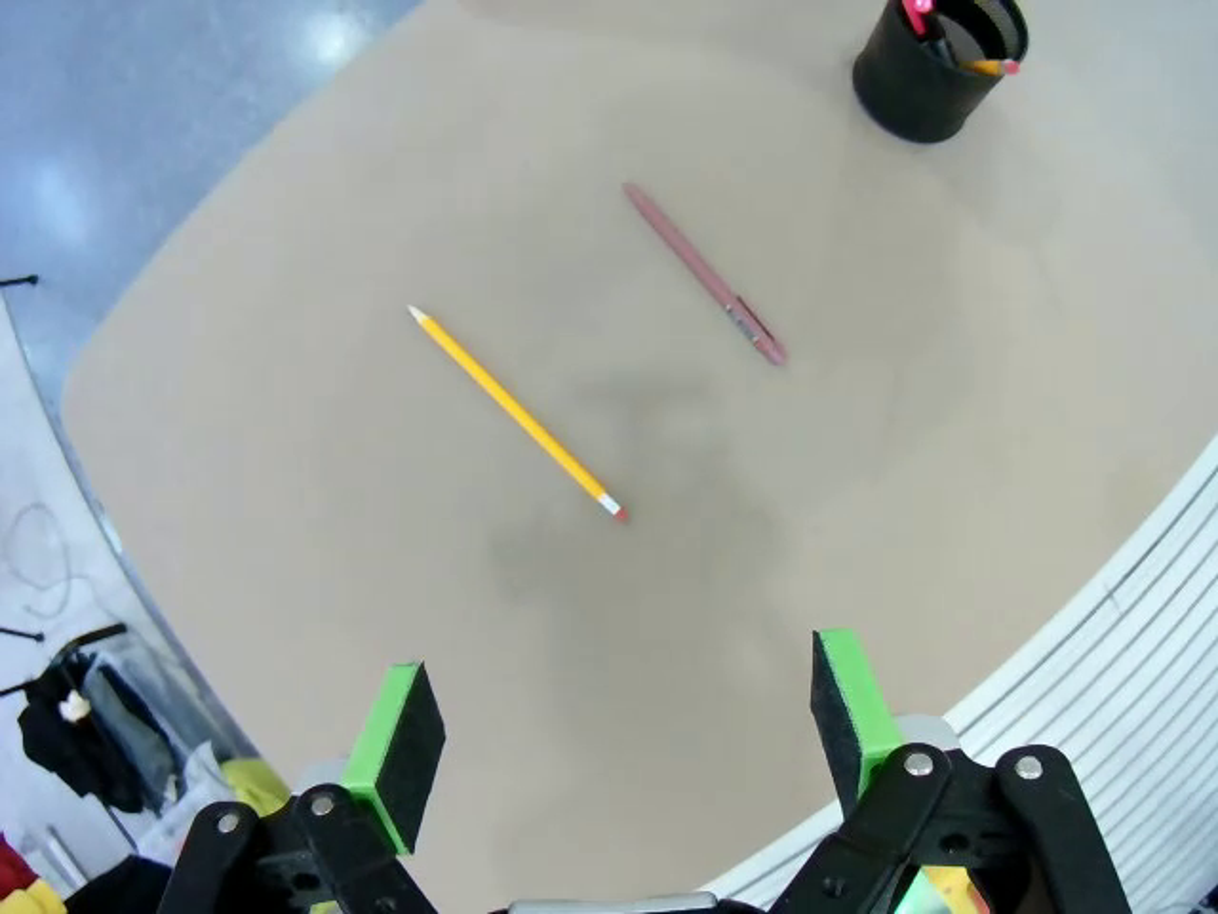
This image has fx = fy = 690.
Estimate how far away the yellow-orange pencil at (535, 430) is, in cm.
42.5
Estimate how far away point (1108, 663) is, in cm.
51.1
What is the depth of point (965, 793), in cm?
9.0
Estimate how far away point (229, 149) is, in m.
1.41
